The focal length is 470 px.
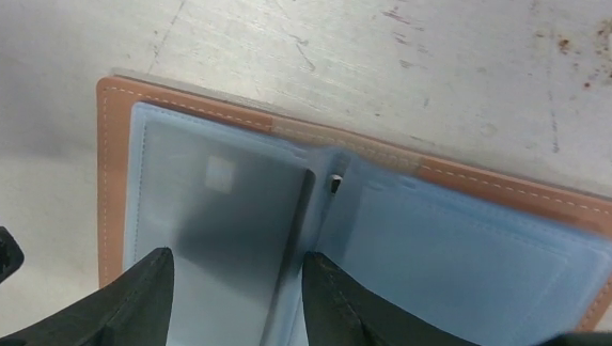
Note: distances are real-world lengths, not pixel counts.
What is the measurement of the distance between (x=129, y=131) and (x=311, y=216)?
0.066 metres

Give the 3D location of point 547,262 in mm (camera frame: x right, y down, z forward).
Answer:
(65, 25, 134)

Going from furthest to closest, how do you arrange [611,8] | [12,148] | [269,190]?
[12,148], [269,190], [611,8]

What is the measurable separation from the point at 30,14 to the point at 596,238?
0.593ft

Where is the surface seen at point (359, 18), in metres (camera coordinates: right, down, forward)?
(0.013, -0.040, 0.126)

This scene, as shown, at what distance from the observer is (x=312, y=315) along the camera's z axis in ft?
0.406

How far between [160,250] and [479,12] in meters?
0.105

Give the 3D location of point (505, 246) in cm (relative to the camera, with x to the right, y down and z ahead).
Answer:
(5.5, 2.0, 13.4)

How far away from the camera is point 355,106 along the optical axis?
0.135 m

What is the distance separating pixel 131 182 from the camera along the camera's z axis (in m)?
0.151

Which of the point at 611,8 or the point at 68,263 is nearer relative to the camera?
the point at 611,8

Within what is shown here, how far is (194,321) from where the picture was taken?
16.4 cm

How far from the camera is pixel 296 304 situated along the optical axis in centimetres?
15.7

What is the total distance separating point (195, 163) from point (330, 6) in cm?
5.9

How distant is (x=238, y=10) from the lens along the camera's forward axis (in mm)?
131

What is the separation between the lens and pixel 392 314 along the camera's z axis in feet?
0.300

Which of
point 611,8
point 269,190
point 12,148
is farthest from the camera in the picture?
point 12,148

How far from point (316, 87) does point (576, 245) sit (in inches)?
3.19

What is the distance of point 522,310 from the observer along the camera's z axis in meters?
0.140

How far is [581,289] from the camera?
0.441ft

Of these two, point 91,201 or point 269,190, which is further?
point 91,201

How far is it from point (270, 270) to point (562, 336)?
118 mm
